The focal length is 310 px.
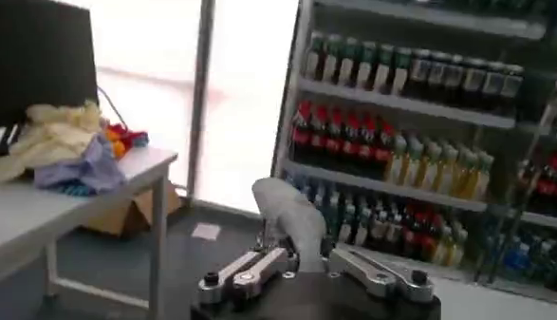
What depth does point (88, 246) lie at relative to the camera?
1711 mm

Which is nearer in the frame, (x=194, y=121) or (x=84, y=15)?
(x=84, y=15)

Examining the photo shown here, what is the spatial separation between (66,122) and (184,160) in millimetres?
1378

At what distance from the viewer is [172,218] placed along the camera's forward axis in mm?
2092

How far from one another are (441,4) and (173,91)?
5.273 feet

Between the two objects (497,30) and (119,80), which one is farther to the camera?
(119,80)

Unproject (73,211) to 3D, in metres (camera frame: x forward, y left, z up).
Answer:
(0.654, 0.425, -0.107)

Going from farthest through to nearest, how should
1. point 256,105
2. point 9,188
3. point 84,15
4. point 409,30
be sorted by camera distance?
point 256,105, point 409,30, point 84,15, point 9,188

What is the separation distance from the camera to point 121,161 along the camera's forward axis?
0.947 meters

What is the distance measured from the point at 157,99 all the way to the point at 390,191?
161.8cm

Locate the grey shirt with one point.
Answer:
[290, 221]

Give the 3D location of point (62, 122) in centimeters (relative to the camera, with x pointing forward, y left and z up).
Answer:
(82.0, 55.9, 9.5)

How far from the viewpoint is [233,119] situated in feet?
6.757

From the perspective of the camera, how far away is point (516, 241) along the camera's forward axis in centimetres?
135.1

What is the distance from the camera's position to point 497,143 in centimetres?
133.5

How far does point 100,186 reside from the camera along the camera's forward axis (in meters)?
0.728

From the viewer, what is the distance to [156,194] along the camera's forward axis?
1.099 metres

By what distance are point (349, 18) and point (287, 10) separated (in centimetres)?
46.7
